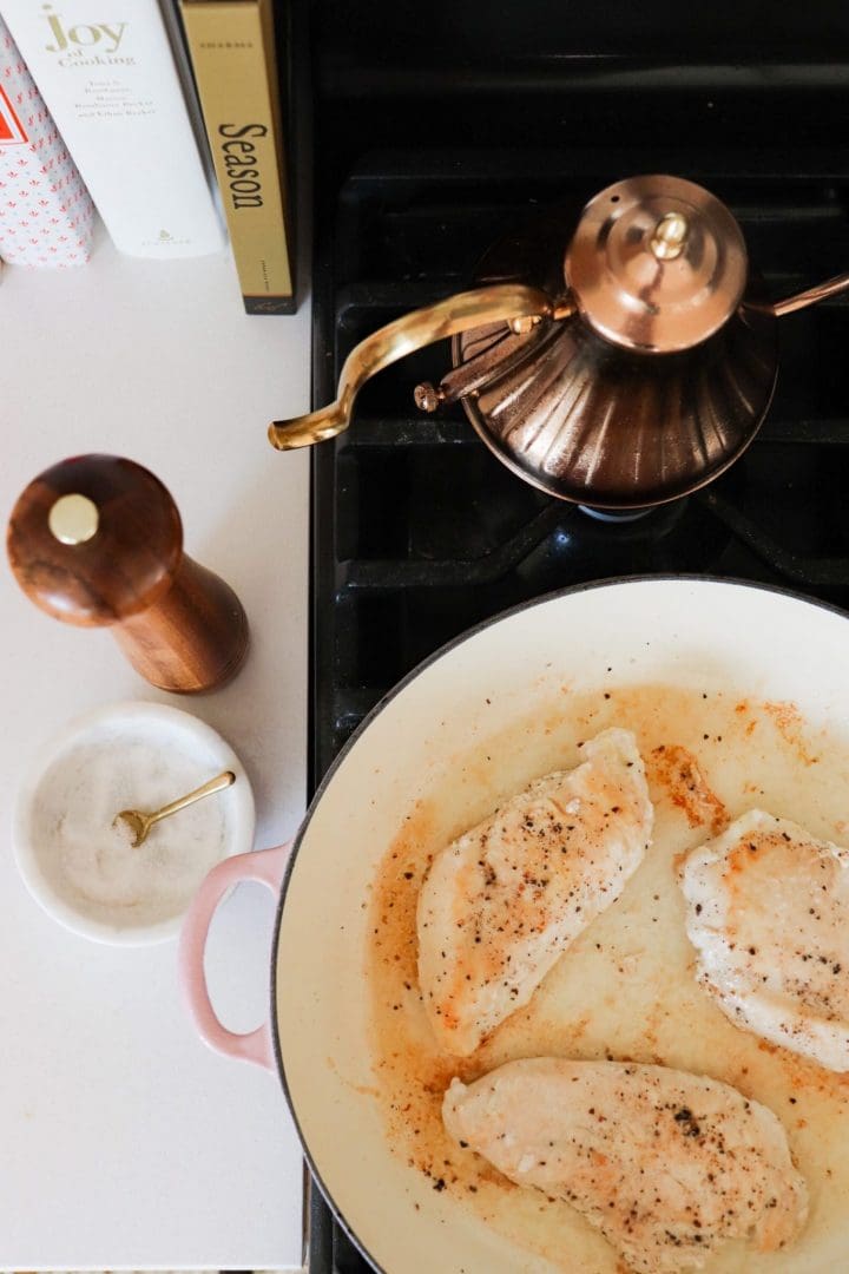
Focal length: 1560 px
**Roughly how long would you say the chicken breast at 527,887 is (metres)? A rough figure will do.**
Somewhere around 0.18 metres.

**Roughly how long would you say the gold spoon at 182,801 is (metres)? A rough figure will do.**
Somewhere around 0.07 metres.

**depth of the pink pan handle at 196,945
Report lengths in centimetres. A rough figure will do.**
The camera is 74 centimetres from the pink pan handle at 196,945.

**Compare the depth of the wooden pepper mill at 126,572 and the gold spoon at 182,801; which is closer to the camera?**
The wooden pepper mill is the nearer one.

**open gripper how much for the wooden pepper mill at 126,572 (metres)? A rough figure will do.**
Around 0.06 metres, I'd say.

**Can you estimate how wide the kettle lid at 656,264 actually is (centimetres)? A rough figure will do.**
My estimate is 8 centimetres.

